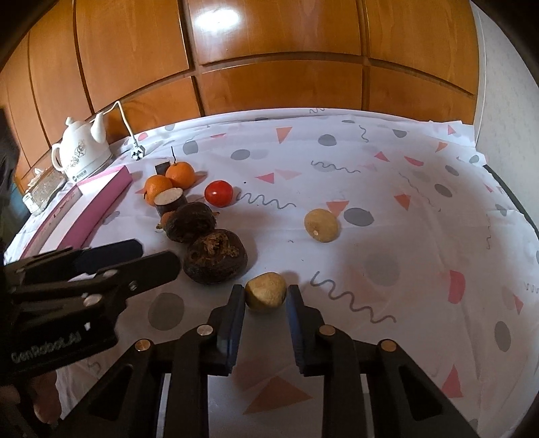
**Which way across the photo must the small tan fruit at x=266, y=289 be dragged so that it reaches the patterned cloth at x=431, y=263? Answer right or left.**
right

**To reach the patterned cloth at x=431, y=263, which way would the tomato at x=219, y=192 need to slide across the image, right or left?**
right

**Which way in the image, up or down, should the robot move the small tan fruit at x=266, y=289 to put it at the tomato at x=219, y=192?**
up

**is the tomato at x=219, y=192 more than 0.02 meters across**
yes

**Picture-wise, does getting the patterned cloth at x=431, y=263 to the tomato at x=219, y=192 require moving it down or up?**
up

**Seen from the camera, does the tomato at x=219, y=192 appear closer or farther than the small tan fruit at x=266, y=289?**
farther

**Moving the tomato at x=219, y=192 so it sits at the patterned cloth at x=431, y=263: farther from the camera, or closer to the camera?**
closer

